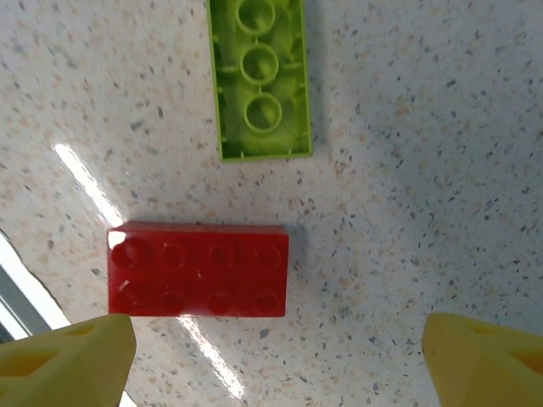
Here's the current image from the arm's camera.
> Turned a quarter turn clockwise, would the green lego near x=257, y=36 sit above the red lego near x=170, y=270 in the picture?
no
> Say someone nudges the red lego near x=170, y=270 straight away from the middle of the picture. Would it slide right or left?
left
